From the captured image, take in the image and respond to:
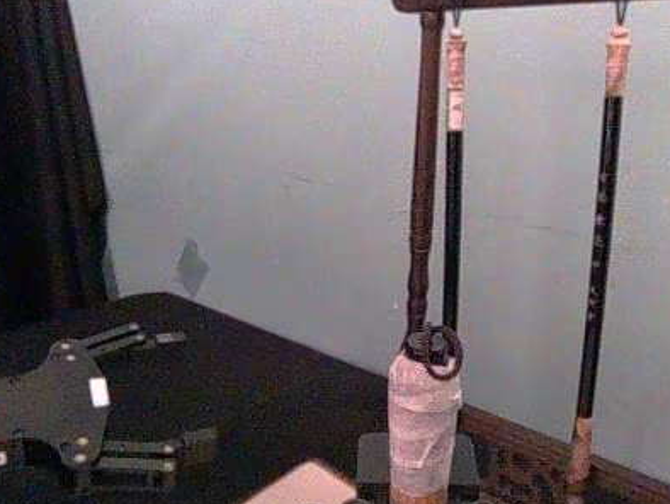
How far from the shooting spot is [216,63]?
73.3cm

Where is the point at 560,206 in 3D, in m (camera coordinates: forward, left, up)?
(0.490, -0.169, 0.034)

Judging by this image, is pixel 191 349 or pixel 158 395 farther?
pixel 191 349

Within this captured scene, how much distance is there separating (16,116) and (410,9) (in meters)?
0.749

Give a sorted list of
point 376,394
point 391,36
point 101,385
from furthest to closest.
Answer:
1. point 376,394
2. point 391,36
3. point 101,385

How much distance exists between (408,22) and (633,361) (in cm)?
31.9

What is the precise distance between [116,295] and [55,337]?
9.62 inches

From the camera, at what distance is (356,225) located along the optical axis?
25.33 inches

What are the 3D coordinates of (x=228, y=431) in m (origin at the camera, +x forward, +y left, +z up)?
(0.582, 0.090, -0.153)

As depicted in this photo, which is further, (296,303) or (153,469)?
(296,303)

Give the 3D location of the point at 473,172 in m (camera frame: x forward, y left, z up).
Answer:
(0.537, -0.113, 0.064)

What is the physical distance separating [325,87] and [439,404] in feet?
1.763

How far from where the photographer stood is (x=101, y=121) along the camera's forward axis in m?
0.940

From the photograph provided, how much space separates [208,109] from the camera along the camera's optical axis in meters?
0.765

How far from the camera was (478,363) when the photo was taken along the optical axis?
579mm

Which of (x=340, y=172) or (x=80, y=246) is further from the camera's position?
(x=80, y=246)

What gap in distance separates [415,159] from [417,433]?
259 millimetres

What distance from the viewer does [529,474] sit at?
14.20 inches

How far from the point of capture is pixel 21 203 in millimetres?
960

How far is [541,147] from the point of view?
489mm

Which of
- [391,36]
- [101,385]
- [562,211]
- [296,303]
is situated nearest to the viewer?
[101,385]

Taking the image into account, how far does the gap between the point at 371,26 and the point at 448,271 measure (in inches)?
11.76

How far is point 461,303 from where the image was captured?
57.7 cm
